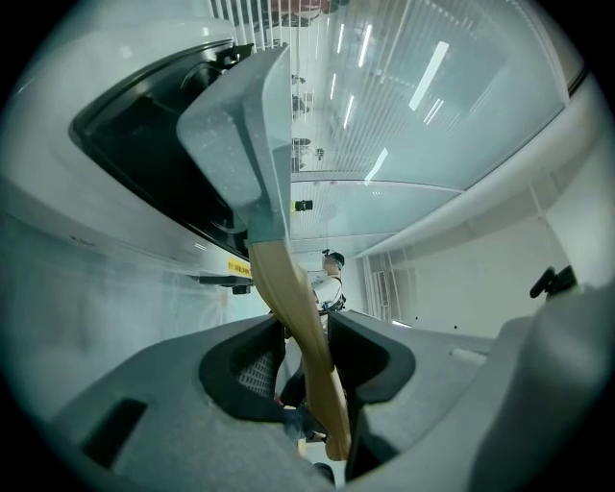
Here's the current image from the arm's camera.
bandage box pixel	Bandage box not found.
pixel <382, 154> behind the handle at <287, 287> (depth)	51.7 cm.
